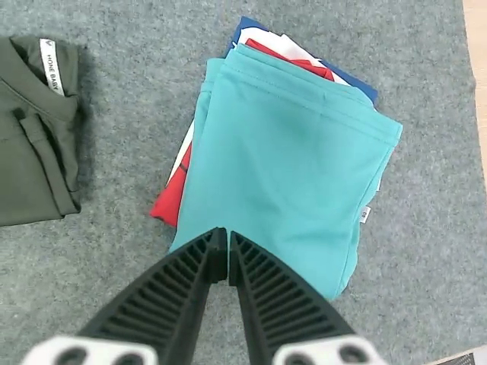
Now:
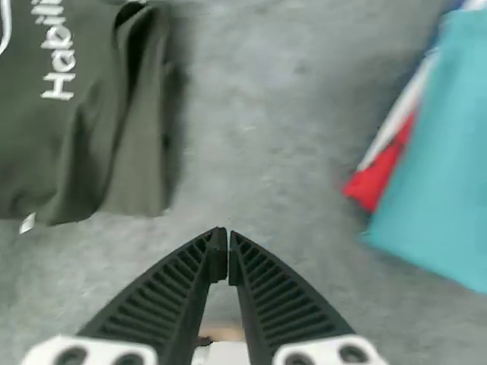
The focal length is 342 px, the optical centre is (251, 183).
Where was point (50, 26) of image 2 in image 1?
out of view
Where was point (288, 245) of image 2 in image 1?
[102, 270]
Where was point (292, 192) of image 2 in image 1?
[104, 220]
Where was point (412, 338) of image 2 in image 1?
[224, 334]
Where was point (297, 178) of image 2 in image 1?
[107, 207]
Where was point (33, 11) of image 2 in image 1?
out of view
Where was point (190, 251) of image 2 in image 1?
on the gripper
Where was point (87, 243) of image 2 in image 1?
out of view
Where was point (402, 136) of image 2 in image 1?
[185, 162]
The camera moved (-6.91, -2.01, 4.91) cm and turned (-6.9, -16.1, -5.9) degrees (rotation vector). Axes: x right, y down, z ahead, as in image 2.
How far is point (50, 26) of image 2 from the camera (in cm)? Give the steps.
In image 1: out of view, so can't triangulate
Estimated depth ≈ 24.4 cm
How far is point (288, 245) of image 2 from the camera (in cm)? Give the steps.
In image 1: (102, 270)
Lens distortion: small
With the camera's turn undone = (102, 270) rotated by (6.9, 16.1, 5.9) degrees = (203, 213)
Shift in x = 203 - 288 = -85 px
Pixels from centre = 203 - 251 = -48 px
Depth = (focal length · move right - pixels from centre · move ahead) / shift = (342 · (-6.91) - (-48) · 4.91) / (-85) = (-2363.22 - (-235.68)) / (-85) = -2127.54 / (-85) = 25.0 cm
